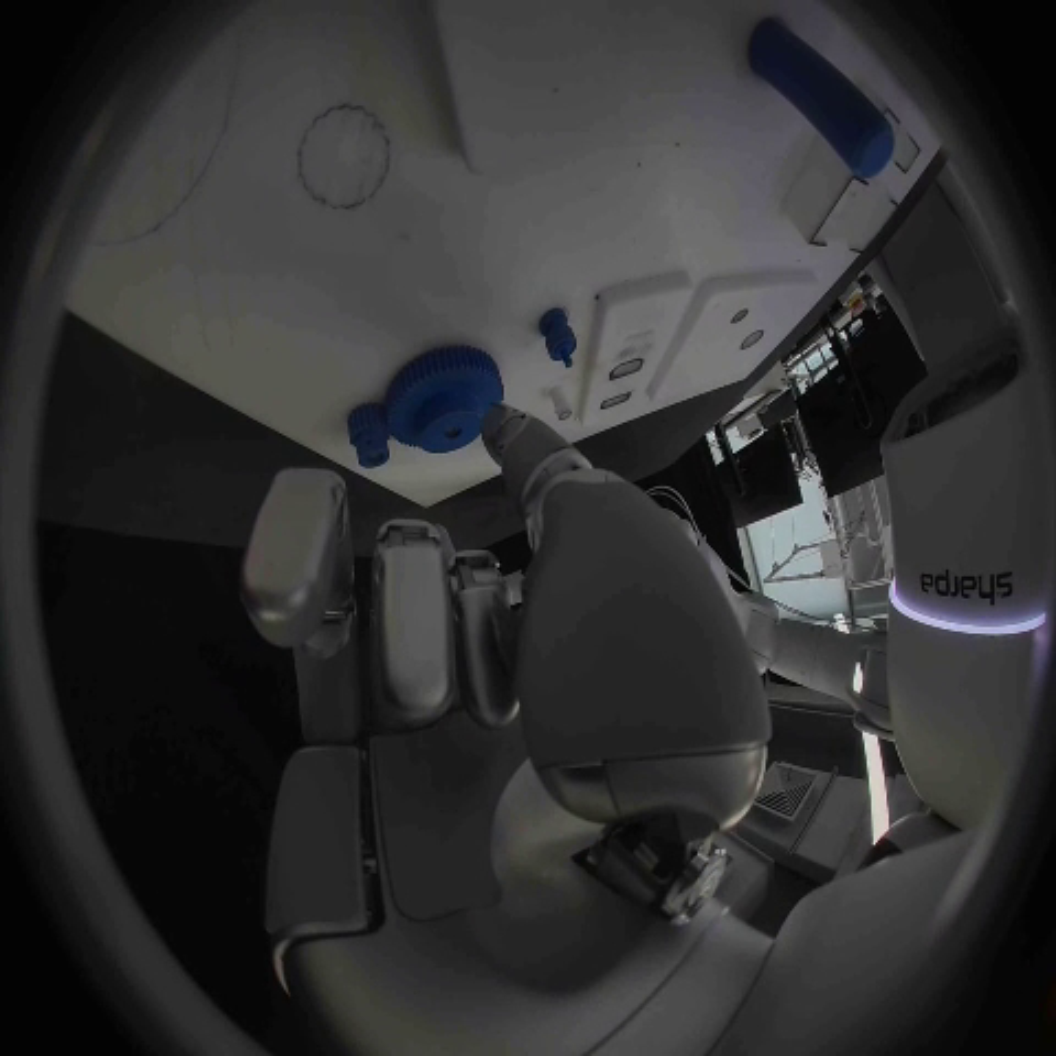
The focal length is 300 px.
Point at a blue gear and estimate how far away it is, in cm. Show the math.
Pixel: (438, 401)
Opposite edges: (410, 445), (475, 348)
Size in pixels = √((475 - 410)² + (445 - 348)²) = 117 px
Actual size ≈ 5.1 cm
Distance from the camera = focal length × actual size / size in pixels = 300 × 5.1 / 117 = 13.1 cm
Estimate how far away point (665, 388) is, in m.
0.22
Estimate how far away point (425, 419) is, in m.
0.13
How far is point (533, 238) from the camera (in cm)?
8.4
